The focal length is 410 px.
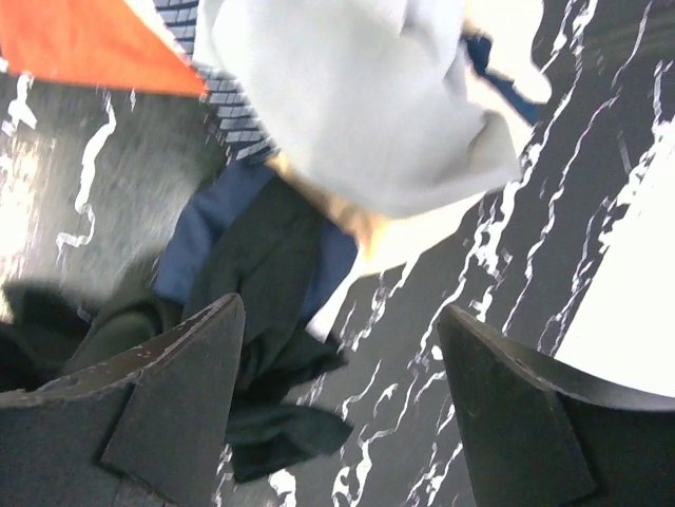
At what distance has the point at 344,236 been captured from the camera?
22.1 centimetres

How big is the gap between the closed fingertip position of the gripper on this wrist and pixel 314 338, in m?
0.094

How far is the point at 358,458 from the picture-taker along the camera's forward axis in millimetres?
314

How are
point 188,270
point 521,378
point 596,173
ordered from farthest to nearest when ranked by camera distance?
1. point 596,173
2. point 188,270
3. point 521,378

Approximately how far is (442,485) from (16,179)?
366 mm

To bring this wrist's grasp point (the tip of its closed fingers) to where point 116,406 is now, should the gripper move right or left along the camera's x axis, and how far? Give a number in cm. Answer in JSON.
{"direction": "left", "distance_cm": 3.5}

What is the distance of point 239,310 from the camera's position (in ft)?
0.480

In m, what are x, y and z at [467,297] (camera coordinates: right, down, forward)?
(0.090, 0.028, 0.295)

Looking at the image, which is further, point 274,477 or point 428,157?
point 274,477

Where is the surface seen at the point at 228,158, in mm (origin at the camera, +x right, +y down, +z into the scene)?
(-65, -57, 237)

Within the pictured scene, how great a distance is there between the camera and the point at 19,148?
0.703 feet

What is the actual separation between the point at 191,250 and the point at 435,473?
0.873 ft

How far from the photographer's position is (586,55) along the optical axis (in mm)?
265

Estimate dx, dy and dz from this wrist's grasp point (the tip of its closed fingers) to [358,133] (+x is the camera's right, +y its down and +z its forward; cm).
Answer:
(0.8, -6.9, 1.6)

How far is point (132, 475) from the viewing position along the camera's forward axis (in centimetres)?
7.3

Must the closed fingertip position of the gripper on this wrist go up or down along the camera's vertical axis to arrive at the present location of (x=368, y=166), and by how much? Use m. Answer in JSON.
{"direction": "up", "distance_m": 0.057}

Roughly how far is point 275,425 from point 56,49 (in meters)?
0.219

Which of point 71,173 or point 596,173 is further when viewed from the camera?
point 596,173

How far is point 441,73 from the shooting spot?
0.537ft

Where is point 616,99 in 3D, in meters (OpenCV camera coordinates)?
(0.187, -0.108, 0.278)

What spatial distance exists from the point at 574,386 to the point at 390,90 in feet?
0.415

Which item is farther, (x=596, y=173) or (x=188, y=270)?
(x=596, y=173)

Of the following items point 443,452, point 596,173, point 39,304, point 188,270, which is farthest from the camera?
point 443,452

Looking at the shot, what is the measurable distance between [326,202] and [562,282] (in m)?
0.205

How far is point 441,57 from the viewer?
16.1 cm

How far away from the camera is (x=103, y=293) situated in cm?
24.2

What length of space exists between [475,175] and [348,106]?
5.9 centimetres
